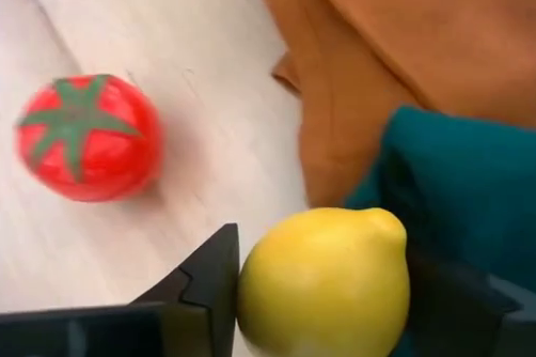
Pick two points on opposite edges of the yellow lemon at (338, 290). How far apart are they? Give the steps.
Actual size ≈ 4.2 cm
Opposite edges: (238, 290), (409, 290)
Apparent size = 409 − 238 = 171 px
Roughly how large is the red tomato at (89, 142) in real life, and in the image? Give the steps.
Actual size ≈ 5.0 cm
Opposite edges: (89, 75), (89, 201)
Apparent size = 201 − 75 = 126 px
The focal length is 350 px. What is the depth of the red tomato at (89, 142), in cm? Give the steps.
Depth = focal length × actual size / apparent size = 350 × 5.0 / 126 = 13.9 cm
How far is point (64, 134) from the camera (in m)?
0.13
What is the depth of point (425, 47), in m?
0.11
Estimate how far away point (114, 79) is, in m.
0.14
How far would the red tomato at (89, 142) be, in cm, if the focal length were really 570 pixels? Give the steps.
Depth = focal length × actual size / apparent size = 570 × 5.0 / 126 = 22.6 cm
